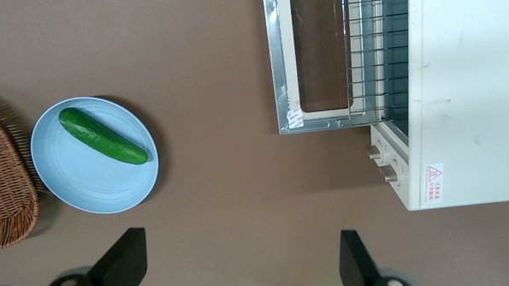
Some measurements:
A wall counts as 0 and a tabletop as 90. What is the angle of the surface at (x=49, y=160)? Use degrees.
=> 62°.
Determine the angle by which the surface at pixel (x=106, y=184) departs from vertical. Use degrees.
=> 87°.
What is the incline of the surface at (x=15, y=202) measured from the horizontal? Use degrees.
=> 8°.
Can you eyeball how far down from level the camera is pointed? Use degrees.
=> 69°.
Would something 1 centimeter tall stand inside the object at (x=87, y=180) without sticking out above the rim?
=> Yes.
